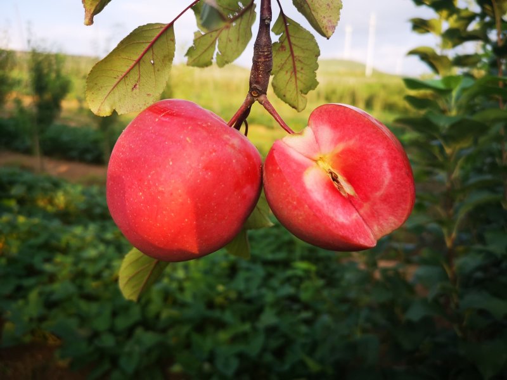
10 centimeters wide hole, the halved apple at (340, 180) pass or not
yes

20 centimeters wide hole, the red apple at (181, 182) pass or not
yes

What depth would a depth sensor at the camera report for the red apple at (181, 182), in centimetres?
32.8

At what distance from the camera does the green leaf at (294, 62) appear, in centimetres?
38.0

